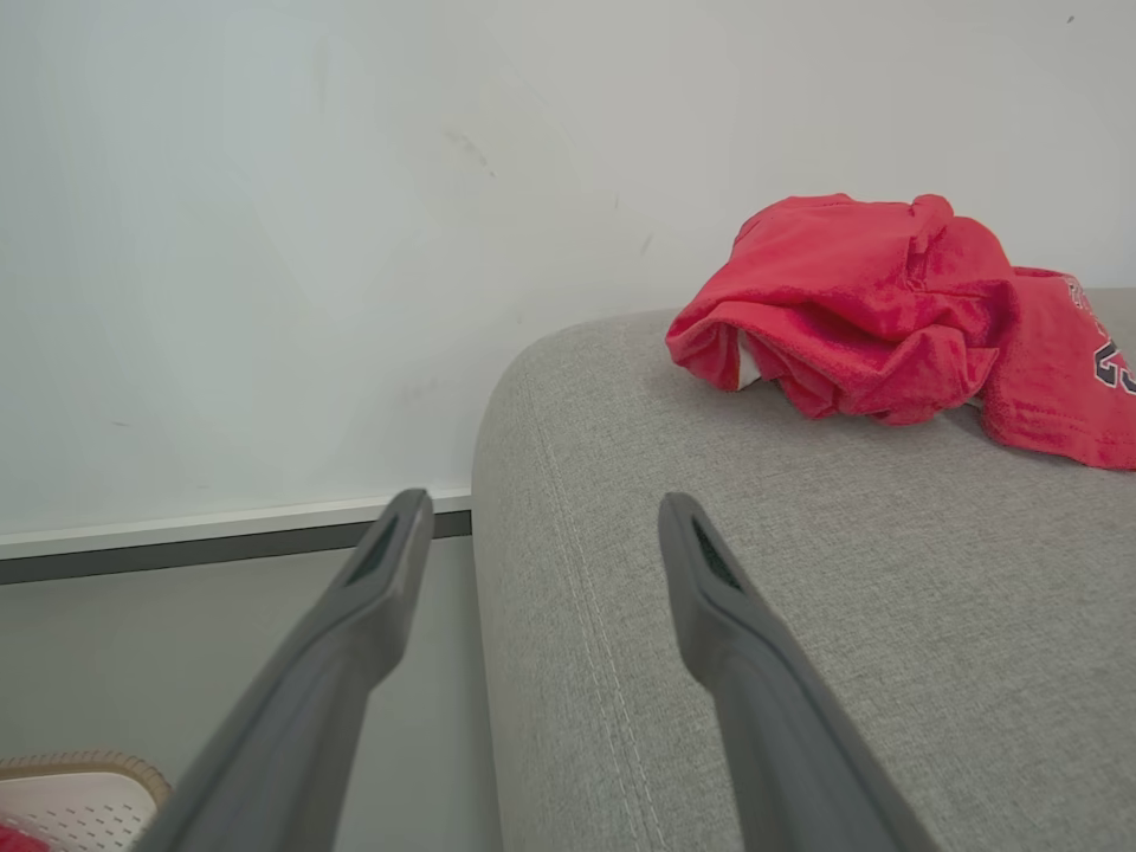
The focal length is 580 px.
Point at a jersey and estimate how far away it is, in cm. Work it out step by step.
Pixel: (862, 308)
Edge pixels: (713, 277), (1121, 350)
Apparent size = sqrt((1121 - 713)^2 + (350 - 277)^2) = 414 px
True size: about 18.9 cm
Depth = focal length * true size / apparent size = 580 * 18.9 / 414 = 26.5 cm
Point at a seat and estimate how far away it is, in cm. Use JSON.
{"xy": [980, 615], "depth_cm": 19.5}
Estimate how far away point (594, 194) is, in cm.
50.3
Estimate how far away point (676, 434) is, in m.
0.294
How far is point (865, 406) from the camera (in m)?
0.255
